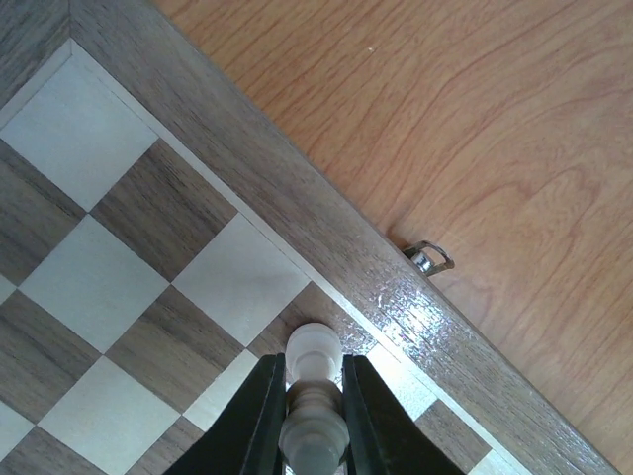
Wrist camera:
<question>Please identify which of the spot at pixel [319, 242] and the spot at pixel [434, 73] is nearest the camera.</question>
<answer>The spot at pixel [319, 242]</answer>
<question>Between the spot at pixel [121, 140] and the spot at pixel [298, 433], what's the distance?</question>
<answer>9.0 cm</answer>
<question>Determine the distance from the spot at pixel [319, 242] to the spot at pixel [214, 242].</question>
<answer>3.2 cm</answer>
<question>At what distance from the camera does the spot at pixel [25, 24] appear?</question>
<answer>10.1 cm</answer>
<question>Which lies at the greater depth: the spot at pixel [168, 419] or the spot at pixel [298, 433]?</question>
<answer>The spot at pixel [168, 419]</answer>
<question>What's the length of the vector from the spot at pixel [168, 419] to the spot at pixel [25, 24]?</question>
<answer>11.9 cm</answer>
